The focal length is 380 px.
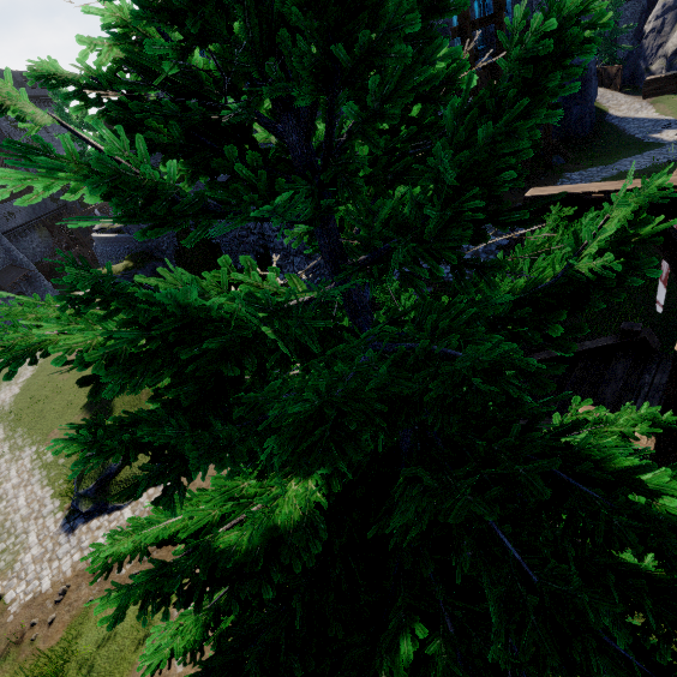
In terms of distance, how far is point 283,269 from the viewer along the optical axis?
17.2 metres

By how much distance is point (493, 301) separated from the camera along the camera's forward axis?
191cm

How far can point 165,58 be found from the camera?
7.46 ft

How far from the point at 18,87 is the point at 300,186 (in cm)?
6959

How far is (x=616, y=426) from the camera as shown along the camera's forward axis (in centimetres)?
428

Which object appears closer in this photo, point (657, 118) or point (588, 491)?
point (588, 491)

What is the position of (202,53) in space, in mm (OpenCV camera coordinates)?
(-7294, -15233, 20729)

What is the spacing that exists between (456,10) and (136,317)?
2048 millimetres

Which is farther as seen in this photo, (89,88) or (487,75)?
(487,75)

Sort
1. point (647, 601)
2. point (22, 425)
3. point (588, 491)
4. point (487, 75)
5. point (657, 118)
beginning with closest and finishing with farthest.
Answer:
point (588, 491), point (647, 601), point (487, 75), point (22, 425), point (657, 118)

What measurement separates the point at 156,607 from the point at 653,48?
184 ft

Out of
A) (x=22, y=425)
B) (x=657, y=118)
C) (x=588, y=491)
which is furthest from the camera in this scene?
(x=657, y=118)

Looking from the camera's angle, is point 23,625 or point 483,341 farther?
point 23,625

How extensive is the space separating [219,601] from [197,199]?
2880 mm

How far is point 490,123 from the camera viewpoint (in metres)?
1.40

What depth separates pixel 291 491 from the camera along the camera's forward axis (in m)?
2.69

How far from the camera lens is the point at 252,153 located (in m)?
2.36

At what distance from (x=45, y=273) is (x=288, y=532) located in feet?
183

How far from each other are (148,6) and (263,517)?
274cm

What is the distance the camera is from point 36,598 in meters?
11.5

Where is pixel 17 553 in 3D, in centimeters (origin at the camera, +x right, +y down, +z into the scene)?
(-1125, 756, 1323)

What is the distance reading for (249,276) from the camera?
2767mm

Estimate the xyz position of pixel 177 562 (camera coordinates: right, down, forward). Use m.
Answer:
(-0.89, 1.24, 2.09)
